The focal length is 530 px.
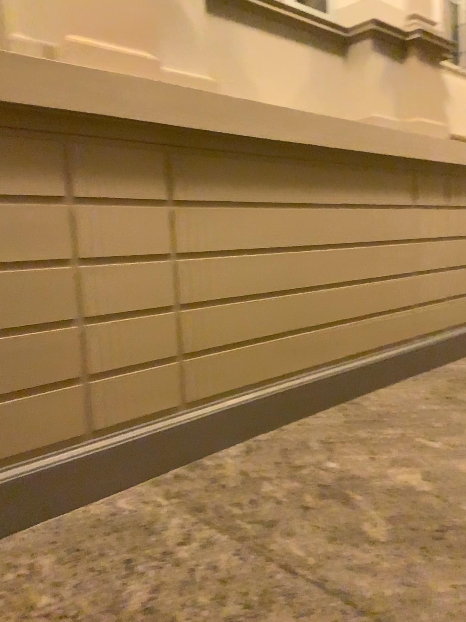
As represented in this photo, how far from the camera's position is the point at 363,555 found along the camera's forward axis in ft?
6.99

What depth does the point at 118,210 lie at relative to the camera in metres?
2.81

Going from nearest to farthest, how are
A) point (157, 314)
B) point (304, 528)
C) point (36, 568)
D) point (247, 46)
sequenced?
1. point (36, 568)
2. point (304, 528)
3. point (157, 314)
4. point (247, 46)

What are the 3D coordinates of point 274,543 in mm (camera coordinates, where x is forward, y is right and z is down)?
(2251, 176, 985)

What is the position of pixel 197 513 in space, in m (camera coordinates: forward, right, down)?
(2.53, -0.17, 0.97)

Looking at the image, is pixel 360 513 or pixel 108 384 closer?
pixel 360 513

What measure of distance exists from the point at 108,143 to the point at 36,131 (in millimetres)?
388

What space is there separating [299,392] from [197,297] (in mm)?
1180

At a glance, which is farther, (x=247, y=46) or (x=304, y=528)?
(x=247, y=46)

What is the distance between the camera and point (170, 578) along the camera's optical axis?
6.76 ft

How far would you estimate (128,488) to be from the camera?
2.84 meters

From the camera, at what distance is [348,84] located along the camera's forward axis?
4563 millimetres

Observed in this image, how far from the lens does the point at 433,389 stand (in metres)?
4.32

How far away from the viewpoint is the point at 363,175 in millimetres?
4420

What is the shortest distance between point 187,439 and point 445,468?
147 centimetres

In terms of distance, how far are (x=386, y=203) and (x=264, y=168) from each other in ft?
5.25

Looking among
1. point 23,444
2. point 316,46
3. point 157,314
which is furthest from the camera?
point 316,46

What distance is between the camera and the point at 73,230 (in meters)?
2.64

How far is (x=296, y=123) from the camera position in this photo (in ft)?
12.0

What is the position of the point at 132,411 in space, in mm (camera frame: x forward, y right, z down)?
(2975, -563, 566)

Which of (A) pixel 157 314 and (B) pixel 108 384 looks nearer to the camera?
(B) pixel 108 384

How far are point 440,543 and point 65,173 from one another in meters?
2.38

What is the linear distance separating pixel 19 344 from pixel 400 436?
235 cm
